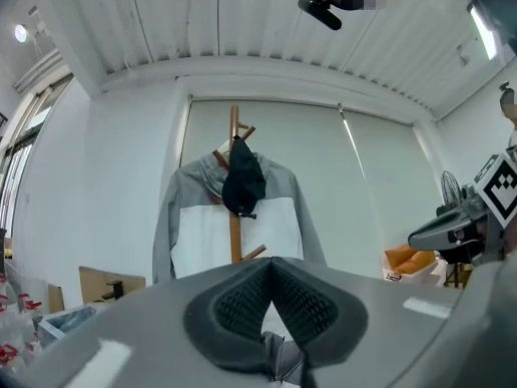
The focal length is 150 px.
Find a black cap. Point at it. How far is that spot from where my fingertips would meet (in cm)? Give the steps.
Where the fingertips would meet: pixel (282, 253), depth ≈ 11.0 cm
Black cap: pixel (243, 183), depth ≈ 42.9 cm
Ahead = object depth - fingertip depth = 42.9 - 11.0 = 31.9 cm
Right of the fingertips ≈ -8.9 cm
Down from the fingertips ≈ -5.3 cm
Distance = √(ahead² + right² + down²) = √(31.9² + (-8.9)² + (-5.3)²) = 33.5 cm
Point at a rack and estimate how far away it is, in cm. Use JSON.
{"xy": [234, 240], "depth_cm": 42.6}
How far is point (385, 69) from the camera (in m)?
1.528
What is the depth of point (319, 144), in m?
1.449
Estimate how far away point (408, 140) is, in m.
1.958
